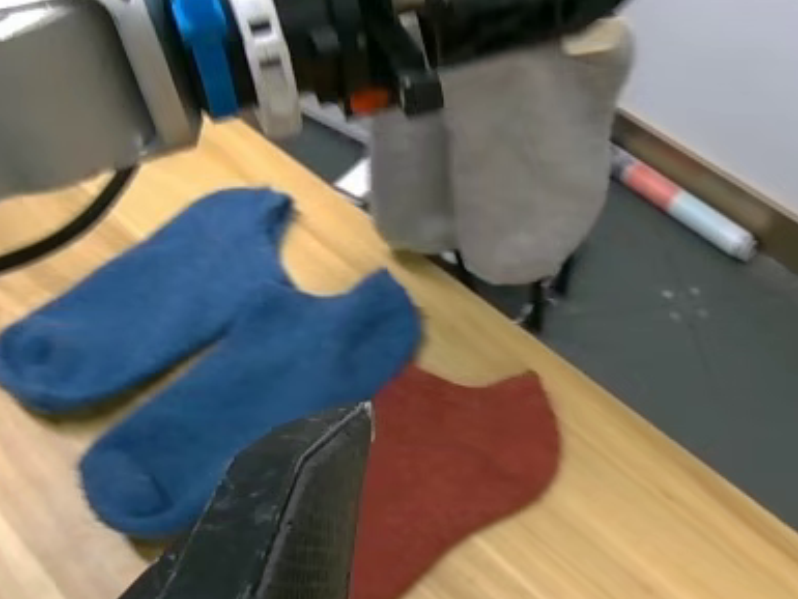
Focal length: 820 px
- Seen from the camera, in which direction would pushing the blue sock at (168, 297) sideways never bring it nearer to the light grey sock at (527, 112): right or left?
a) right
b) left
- b) left
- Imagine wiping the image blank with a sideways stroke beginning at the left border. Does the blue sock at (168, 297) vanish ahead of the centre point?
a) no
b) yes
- b) yes
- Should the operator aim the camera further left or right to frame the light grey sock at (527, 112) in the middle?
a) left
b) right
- b) right
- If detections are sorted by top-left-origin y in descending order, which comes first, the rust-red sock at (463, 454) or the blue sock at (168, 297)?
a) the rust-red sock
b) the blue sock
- a) the rust-red sock
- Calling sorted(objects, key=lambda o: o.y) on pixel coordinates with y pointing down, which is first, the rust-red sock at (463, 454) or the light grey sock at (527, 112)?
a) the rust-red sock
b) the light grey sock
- b) the light grey sock
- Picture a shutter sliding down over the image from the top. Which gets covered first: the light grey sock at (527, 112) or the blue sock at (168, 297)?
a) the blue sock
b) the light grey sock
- b) the light grey sock
